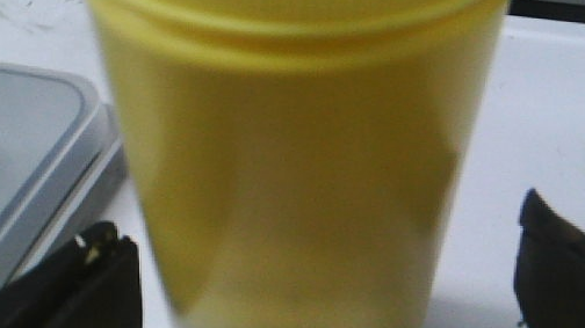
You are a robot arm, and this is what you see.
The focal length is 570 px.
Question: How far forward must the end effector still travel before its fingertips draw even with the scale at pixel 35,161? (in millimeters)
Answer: 76 millimeters.

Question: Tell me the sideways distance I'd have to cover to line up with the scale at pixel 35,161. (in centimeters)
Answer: Should be 9.7 centimeters left.

